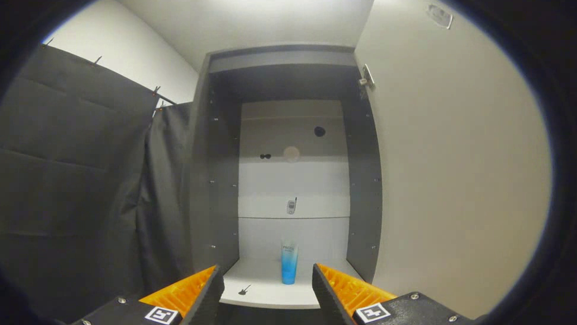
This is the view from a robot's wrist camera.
The picture puts the cabinet at (289, 189) at a depth of 22.9 inches.
The camera is separated from the point at (280, 76) by 16.2 inches.
The direct distance between the cabinet at (289, 189) and the blue tube-like bottle at (289, 264) works out to 10.3 inches.
The distance from the camera to the blue tube-like bottle at (289, 264) is 14.8 inches.
Between the point at (229, 198) and the point at (374, 116), the object deeper in the scene is the point at (229, 198).
